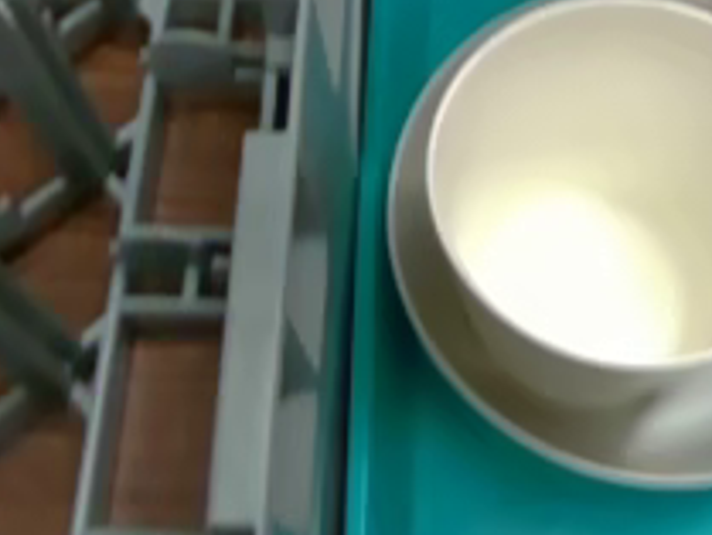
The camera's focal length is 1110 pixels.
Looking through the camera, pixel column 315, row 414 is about 0.227 m away.
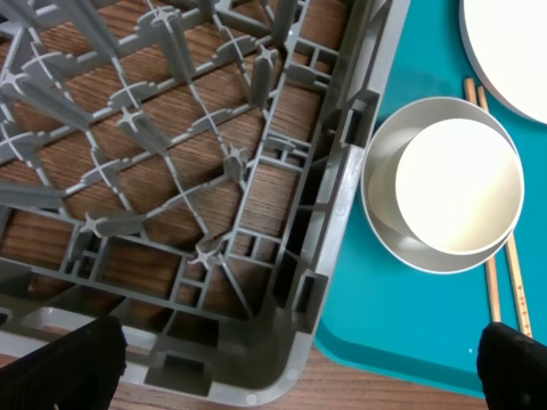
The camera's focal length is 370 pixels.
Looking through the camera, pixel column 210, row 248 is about 0.243 m away.
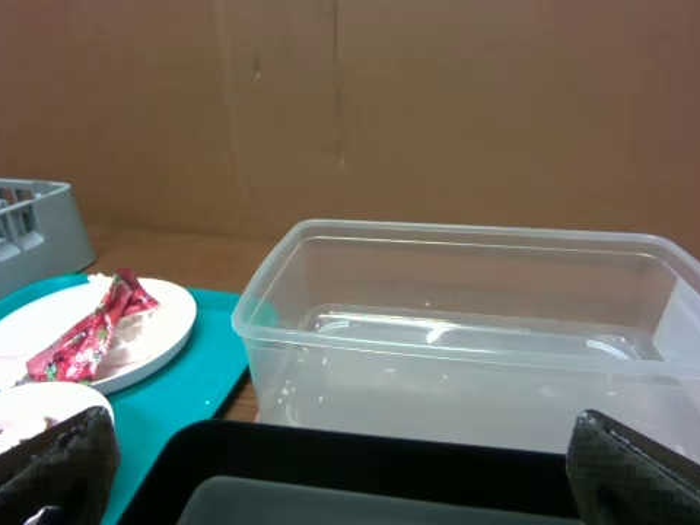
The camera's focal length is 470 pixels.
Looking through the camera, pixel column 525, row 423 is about 0.276 m away.
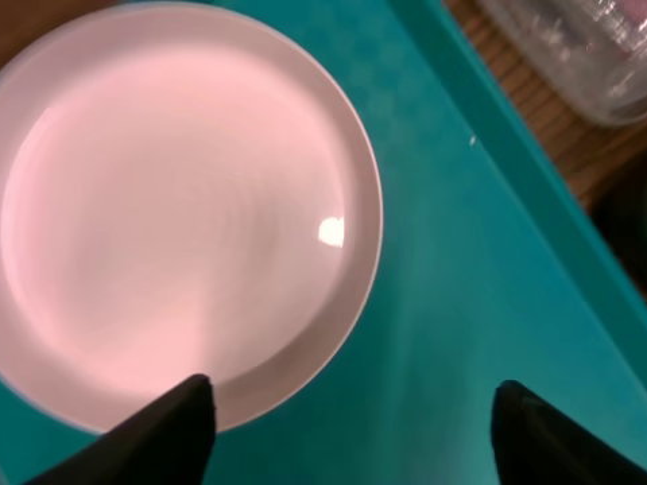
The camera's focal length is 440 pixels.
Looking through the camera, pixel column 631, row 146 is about 0.203 m away.
